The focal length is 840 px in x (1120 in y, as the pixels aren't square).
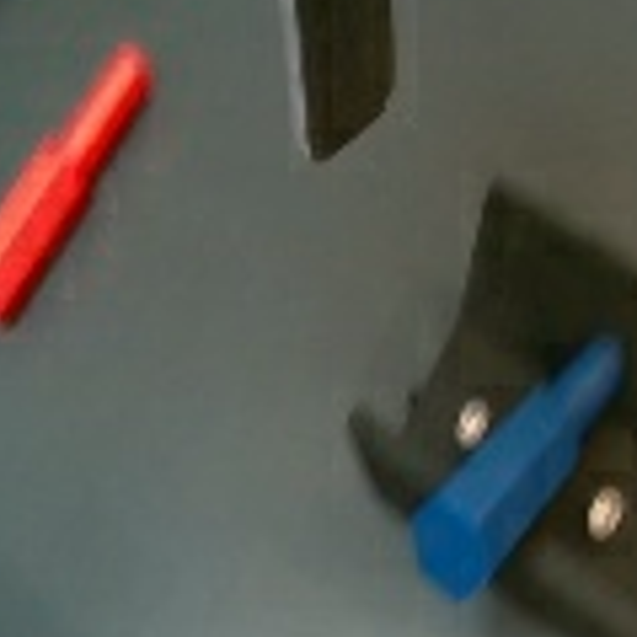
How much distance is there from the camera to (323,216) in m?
0.342

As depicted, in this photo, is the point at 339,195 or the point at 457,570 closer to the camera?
the point at 457,570

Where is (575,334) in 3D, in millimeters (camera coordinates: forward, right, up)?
(275, 86, -4)

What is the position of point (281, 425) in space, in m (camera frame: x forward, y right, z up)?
(0.313, -0.013, -0.030)

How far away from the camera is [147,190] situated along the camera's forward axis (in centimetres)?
36.9

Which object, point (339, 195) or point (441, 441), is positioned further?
point (339, 195)

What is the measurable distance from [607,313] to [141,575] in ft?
0.577

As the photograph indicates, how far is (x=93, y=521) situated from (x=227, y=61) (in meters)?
0.161

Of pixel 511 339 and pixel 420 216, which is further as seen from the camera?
pixel 420 216

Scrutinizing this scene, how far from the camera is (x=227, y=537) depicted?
30.1 cm

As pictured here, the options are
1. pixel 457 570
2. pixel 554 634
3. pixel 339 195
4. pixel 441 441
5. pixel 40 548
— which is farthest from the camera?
pixel 339 195

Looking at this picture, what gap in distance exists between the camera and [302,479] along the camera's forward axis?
30.2cm

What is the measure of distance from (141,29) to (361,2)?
266 millimetres

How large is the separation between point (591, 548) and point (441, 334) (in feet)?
0.274

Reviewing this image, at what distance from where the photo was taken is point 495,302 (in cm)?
29.1

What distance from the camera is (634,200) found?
31.1cm

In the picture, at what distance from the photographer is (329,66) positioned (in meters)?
0.161

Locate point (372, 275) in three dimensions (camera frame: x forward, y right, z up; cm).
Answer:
(32.7, 2.1, 1.2)

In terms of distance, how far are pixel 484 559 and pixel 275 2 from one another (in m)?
0.252

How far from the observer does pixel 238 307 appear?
33.6cm

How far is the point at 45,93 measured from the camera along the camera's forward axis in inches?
15.91

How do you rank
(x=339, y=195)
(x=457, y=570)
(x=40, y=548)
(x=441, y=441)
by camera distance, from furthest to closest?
(x=339, y=195) > (x=40, y=548) > (x=441, y=441) > (x=457, y=570)

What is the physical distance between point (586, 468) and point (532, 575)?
55 millimetres
